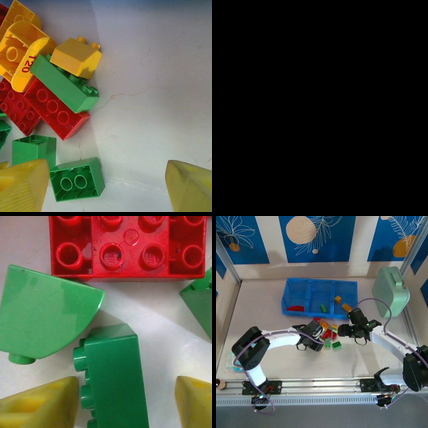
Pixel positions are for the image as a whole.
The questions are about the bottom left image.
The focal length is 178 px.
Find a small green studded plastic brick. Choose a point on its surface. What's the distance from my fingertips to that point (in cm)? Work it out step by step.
Where the fingertips would meet: pixel (127, 385), depth ≈ 9.4 cm
Small green studded plastic brick: pixel (112, 378), depth ≈ 6.3 cm
Forward = object depth − fingertip depth = 6.3 − 9.4 = -3.1 cm
Right of the fingertips ≈ -0.6 cm
Down from the fingertips ≈ -1.4 cm
Total distance = √(forward² + right² + down²) = √((-3.1)² + (-0.6)² + (-1.4)²) = 3.5 cm
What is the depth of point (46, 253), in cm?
8.5
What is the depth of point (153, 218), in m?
0.07
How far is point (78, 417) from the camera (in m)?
0.10
